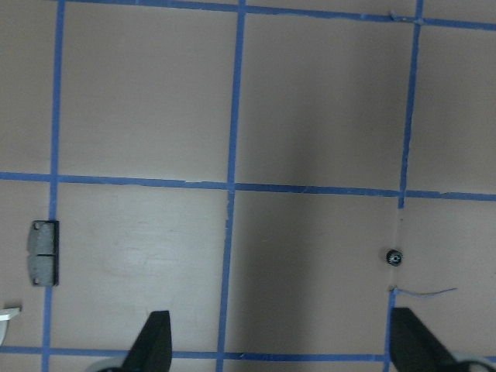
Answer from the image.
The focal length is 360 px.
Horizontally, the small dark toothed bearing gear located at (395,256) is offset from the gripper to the right.
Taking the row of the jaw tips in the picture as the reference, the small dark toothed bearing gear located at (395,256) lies above it.
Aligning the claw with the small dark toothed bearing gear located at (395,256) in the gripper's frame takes 0.190 metres to the right and 0.079 metres down.
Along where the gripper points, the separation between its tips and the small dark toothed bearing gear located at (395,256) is 0.342 metres.
